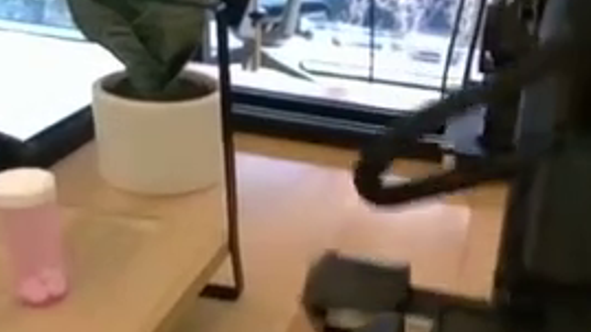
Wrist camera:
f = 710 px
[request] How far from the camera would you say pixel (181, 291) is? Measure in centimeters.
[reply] 38.1 cm
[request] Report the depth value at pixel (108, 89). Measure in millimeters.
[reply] 583 mm
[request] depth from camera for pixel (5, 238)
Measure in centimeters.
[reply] 35.5 cm
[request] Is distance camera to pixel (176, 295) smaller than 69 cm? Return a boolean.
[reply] true
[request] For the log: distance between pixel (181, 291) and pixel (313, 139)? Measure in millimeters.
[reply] 326 mm
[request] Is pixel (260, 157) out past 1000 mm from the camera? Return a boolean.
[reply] false
